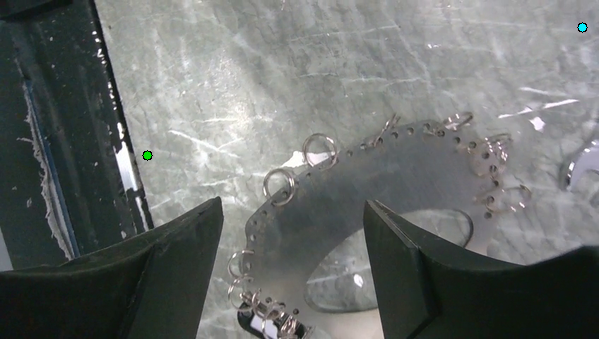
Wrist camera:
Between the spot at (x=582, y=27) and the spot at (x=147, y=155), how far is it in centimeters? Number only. 27.4
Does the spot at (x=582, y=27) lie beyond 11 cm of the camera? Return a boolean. true
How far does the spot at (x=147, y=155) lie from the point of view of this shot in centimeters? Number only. 21.2
